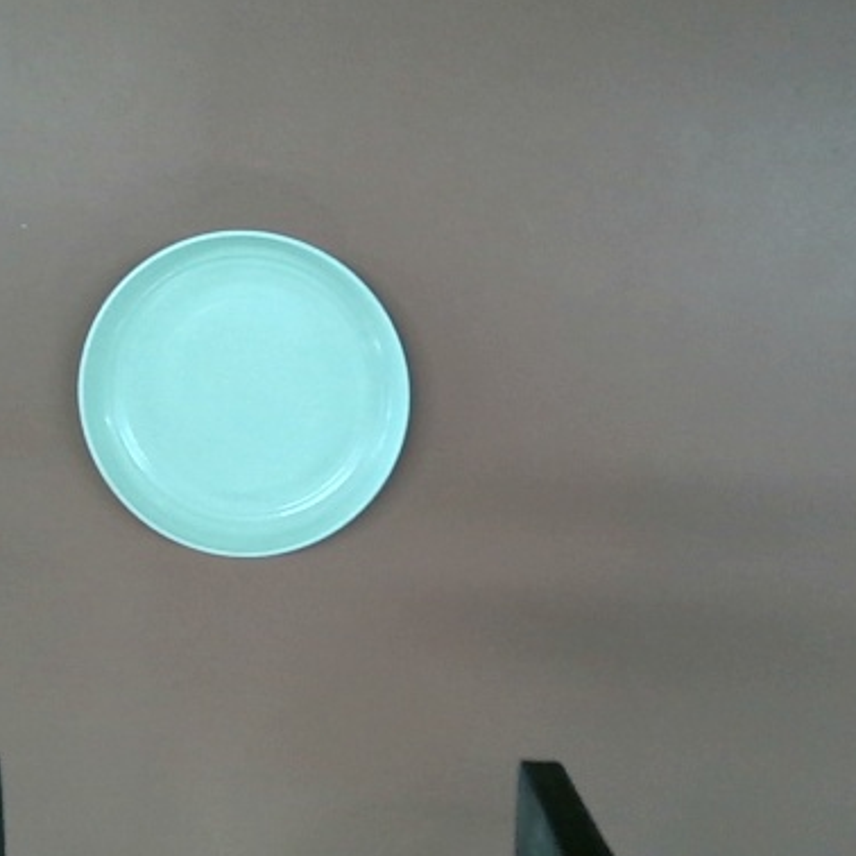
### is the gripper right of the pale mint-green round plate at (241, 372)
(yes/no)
Yes.

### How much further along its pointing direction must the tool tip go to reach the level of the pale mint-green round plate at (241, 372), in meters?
Around 0.392m.

